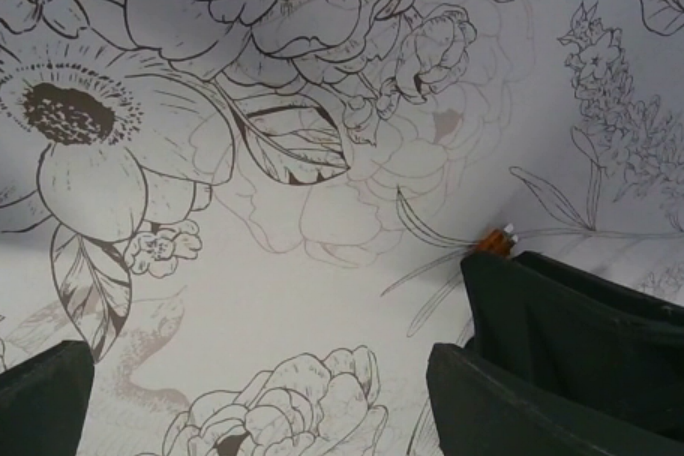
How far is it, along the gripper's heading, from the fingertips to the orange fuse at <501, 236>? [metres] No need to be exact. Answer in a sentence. The remaining forward travel before the fingers are even with the orange fuse at <501, 236> is 0.10 m.
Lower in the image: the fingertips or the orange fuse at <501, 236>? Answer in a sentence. In the image, the fingertips appear lower than the orange fuse at <501, 236>.
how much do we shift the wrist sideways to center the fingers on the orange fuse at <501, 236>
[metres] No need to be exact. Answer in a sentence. Laterally, the orange fuse at <501, 236> lies away from the gripper tips by 0.11 m right.
